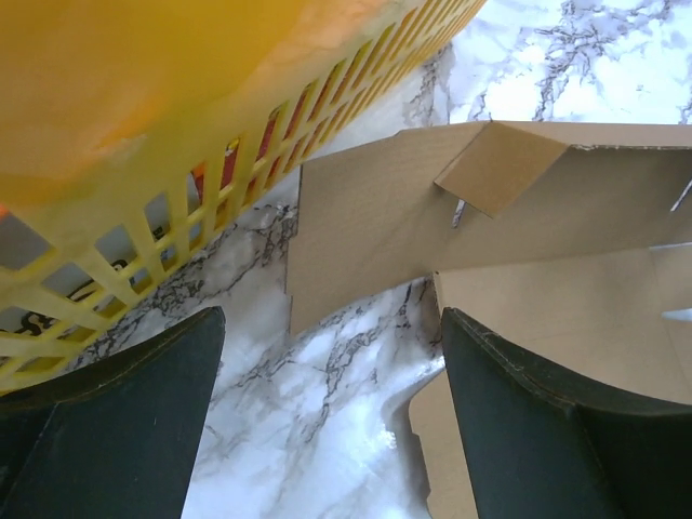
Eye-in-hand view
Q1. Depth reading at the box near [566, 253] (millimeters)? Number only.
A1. 289

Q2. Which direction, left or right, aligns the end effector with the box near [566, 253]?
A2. right

